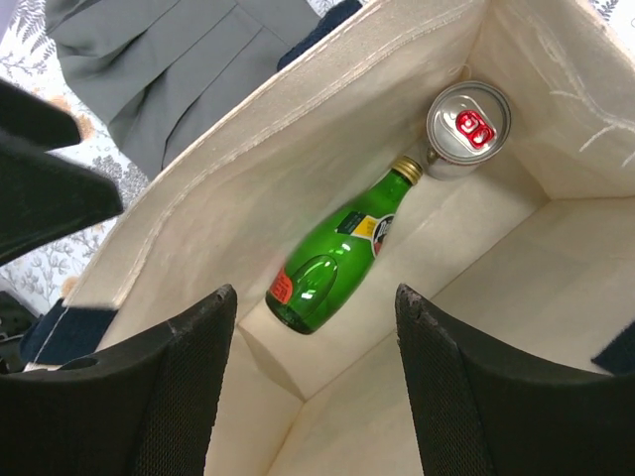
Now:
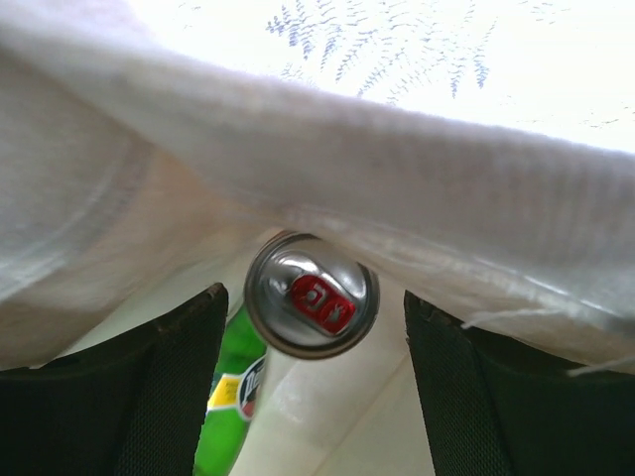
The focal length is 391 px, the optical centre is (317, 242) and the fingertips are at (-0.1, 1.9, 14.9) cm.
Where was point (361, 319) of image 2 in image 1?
[495, 144]
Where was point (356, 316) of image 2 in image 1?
[493, 141]
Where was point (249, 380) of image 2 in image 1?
[382, 225]
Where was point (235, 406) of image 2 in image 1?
[370, 240]
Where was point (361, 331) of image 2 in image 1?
[493, 151]
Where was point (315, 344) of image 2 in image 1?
[464, 156]
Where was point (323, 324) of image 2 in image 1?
[471, 142]
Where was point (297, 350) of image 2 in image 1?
[452, 159]
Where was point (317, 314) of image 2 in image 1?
[469, 135]
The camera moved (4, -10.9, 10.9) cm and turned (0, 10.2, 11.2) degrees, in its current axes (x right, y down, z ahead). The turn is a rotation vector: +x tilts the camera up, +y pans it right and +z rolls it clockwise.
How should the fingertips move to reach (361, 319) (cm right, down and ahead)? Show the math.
Match in image 1: (495, 144)
Lens distortion: small
Without the rotation = (495, 144) rotated by (0, -10.2, -11.2) degrees = (396, 125)
Shift in y = 125 − 319 = -194 px
Pixels from centre = 125 − 242 = -117 px
Depth = (focal length × move down − pixels from centre × move ahead) / shift = (391 × (-10.9) − (-117) × 10.9) / (-194) = (-4261.9 − (-1275.3)) / (-194) = -2986.6 / (-194) = 15.4 cm
Right of the camera = (x − centre x) × depth / focal length = (361 − 317) × 15.4 / 391 = 1.7 cm
Down from the camera = (y − centre y) × depth / focal length = (319 − 242) × 15.4 / 391 = 3.0 cm
Offset = (right, down, depth) − fingertips = (1.7, 3.0, 15.4) − (-0.1, 1.9, 14.9) = (1.8, 1.1, 0.5) cm
Between the fingers? maybe
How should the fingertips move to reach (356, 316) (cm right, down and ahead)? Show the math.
Match in image 1: (493, 141)
Lens distortion: small
Without the rotation = (493, 141) rotated by (0, -10.2, -11.2) degrees = (394, 123)
Shift in y = 123 − 316 = -193 px
Pixels from centre = 123 − 242 = -119 px
Depth = (focal length × move down − pixels from centre × move ahead) / shift = (391 × (-10.9) − (-119) × 10.9) / (-193) = (-4261.9 − (-1297.1)) / (-193) = -2964.8 / (-193) = 15.4 cm
Right of the camera = (x − centre x) × depth / focal length = (356 − 317) × 15.4 / 391 = 1.5 cm
Down from the camera = (y − centre y) × depth / focal length = (316 − 242) × 15.4 / 391 = 2.9 cm
Offset = (right, down, depth) − fingertips = (1.5, 2.9, 15.4) − (-0.1, 1.9, 14.9) = (1.6, 1.0, 0.5) cm
Between the fingers? yes
